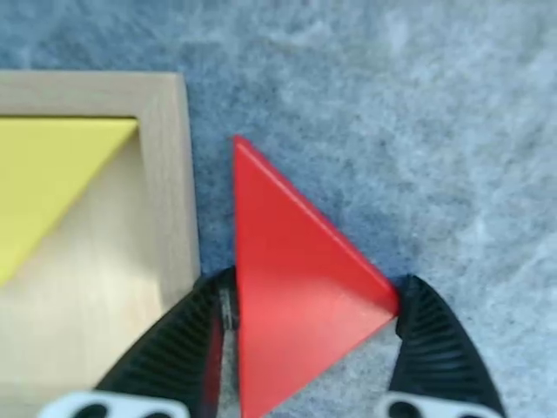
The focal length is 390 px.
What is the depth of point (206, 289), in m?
0.106
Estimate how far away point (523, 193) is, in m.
0.105
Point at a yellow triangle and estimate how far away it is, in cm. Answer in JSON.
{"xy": [50, 156], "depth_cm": 9.4}
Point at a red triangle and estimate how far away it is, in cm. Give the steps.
Pixel: (314, 298)
Endpoints: (238, 277), (380, 274)
Size in the image = √((380 − 238)² + (277 − 274)²) = 142 px
Real size ≈ 3.9 cm
Distance = focal length × real size / size in the image = 390 × 3.9 / 142 = 10.7 cm
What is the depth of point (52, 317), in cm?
12.4
